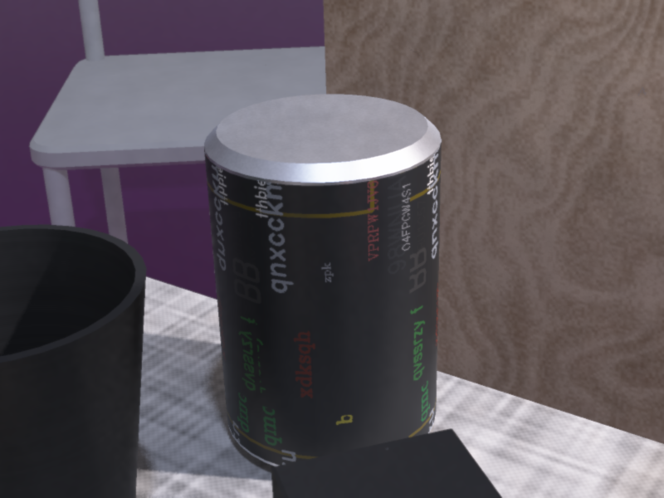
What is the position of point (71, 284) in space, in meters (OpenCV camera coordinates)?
(-0.081, 0.011, 0.323)

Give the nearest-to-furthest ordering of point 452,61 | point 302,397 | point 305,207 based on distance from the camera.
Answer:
point 305,207 → point 302,397 → point 452,61

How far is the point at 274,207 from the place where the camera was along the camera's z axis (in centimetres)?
30.0

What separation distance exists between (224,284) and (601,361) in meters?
0.29

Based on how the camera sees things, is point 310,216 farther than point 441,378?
No

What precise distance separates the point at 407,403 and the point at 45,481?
0.391ft

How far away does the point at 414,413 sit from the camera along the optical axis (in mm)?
343

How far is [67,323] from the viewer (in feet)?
1.07

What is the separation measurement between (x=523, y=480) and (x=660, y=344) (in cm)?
22.0

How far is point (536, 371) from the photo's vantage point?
0.58 m

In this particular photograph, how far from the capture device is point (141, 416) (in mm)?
378

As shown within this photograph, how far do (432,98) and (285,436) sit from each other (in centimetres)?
26.7

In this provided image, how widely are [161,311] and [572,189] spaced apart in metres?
0.22

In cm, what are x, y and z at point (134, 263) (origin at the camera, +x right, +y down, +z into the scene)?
(-5.6, 0.4, 29.6)

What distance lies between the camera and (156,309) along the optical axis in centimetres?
45.0

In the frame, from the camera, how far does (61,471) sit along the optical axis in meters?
0.28

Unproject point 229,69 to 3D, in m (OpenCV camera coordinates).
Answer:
(-0.150, -0.262, 1.521)

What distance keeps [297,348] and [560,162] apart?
251mm

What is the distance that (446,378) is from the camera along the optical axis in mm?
394

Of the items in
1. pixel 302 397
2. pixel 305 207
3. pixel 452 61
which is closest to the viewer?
pixel 305 207

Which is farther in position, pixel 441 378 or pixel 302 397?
pixel 441 378

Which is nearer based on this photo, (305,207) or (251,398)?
(305,207)

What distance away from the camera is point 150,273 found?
1954mm
